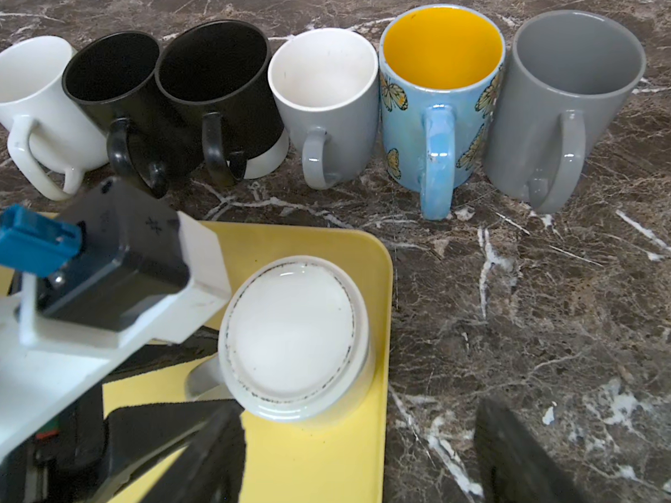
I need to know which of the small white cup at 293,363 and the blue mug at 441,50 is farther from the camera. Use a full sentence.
Comparing the small white cup at 293,363 with the blue mug at 441,50, the object at greater depth is the blue mug.

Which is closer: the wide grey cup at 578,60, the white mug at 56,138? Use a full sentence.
Out of the wide grey cup at 578,60 and the white mug at 56,138, closest to the camera is the wide grey cup.

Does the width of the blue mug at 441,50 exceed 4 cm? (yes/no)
yes

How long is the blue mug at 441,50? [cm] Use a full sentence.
The physical length of the blue mug at 441,50 comes to roughly 13.5 cm.

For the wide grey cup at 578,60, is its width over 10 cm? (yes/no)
no

